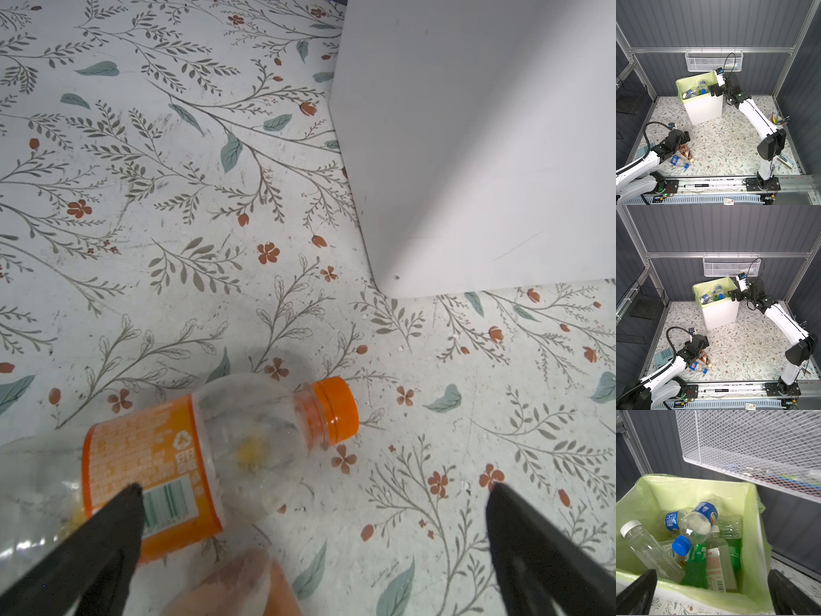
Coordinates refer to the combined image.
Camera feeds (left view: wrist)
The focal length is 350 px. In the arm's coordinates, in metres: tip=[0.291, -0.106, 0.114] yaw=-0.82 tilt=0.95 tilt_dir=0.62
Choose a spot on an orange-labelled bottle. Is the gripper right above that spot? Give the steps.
Orange-labelled bottle: pixel (162, 469)
Where the gripper would land: (282, 505)
Error right in the picture ~ -0.048 m
Error up in the picture ~ 0.012 m
Picture right, in the arm's axes = (cos(yaw), sin(yaw)) = (cos(-0.82), sin(-0.82)) = (0.682, -0.731)
Picture up, in the arm's axes = (-sin(yaw), cos(yaw)) = (0.731, 0.682)
Move = error right * picture right + error up * picture up = -0.048 * (0.682, -0.731) + 0.012 * (0.731, 0.682) = (-0.024, 0.043) m
Target = tip + move = (0.291, -0.106) + (-0.024, 0.043) = (0.267, -0.063) m
Distance to move = sqrt((-0.024)**2 + 0.043**2) = 0.049 m
Lined up (within 0.02 m)? 0.049 >= 0.02, so no
